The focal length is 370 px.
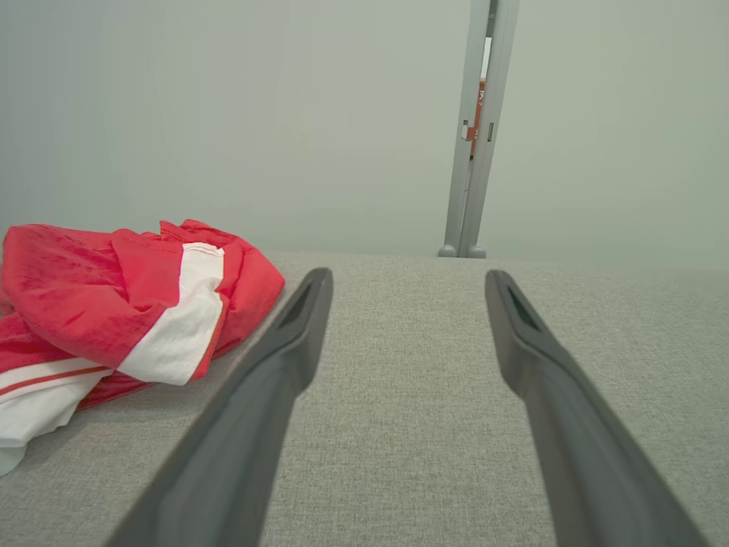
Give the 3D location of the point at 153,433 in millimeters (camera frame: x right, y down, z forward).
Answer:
(-135, 103, 251)

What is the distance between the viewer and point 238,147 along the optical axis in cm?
70.5

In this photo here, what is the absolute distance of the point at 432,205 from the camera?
0.75m

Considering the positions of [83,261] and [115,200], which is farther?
[115,200]

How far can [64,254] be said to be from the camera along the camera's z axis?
29.8 centimetres

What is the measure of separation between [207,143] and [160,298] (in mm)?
500

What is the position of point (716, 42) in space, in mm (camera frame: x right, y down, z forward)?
(630, -416, 573)

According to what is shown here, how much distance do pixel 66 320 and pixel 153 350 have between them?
52mm

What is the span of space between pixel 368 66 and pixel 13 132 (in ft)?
2.18

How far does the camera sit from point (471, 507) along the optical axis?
204 millimetres

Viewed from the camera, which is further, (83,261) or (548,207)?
(548,207)

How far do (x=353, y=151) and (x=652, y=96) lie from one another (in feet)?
1.87

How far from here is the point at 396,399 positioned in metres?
0.27

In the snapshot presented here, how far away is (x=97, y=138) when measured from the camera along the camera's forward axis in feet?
2.31

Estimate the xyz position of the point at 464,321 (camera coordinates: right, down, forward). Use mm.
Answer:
(93, 45, 340)

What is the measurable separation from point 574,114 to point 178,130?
732mm

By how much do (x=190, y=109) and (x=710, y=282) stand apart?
845mm

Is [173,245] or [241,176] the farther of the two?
[241,176]

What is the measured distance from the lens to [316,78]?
25.30 inches

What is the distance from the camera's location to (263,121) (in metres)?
0.68

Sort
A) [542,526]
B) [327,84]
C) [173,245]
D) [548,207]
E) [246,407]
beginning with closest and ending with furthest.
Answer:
[246,407] → [542,526] → [173,245] → [327,84] → [548,207]

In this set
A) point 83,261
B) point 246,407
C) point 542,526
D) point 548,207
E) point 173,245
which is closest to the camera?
point 246,407

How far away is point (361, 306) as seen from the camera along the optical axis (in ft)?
1.20
